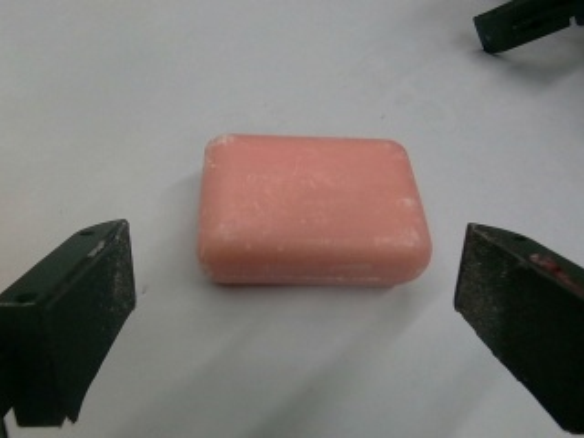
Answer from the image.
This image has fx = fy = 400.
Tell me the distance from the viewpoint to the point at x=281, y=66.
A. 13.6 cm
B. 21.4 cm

B

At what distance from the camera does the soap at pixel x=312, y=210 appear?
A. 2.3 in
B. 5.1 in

B

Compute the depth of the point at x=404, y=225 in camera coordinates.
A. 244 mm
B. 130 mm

B

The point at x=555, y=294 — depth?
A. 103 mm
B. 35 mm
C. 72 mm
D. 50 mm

C

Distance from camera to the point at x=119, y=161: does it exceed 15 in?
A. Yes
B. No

B

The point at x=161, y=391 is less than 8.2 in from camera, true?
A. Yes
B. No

A

